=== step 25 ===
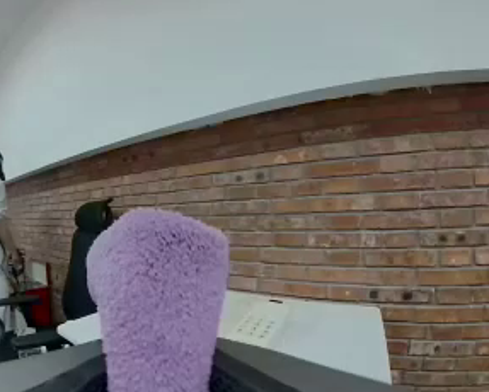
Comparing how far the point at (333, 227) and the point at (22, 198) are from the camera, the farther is the point at (22, 198).
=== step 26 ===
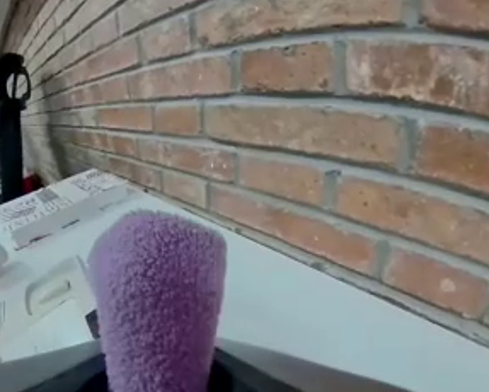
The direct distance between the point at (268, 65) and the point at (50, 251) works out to 39.8cm.
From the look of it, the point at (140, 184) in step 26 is 51.8cm from the camera.
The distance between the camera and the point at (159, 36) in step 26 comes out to 33.8cm.
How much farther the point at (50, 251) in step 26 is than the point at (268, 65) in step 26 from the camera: 4.8cm.
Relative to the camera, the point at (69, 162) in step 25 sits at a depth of 139.8cm.
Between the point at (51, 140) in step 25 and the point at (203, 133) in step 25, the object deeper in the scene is the point at (51, 140) in step 25.
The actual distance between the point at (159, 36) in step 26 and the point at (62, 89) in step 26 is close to 53.0cm.
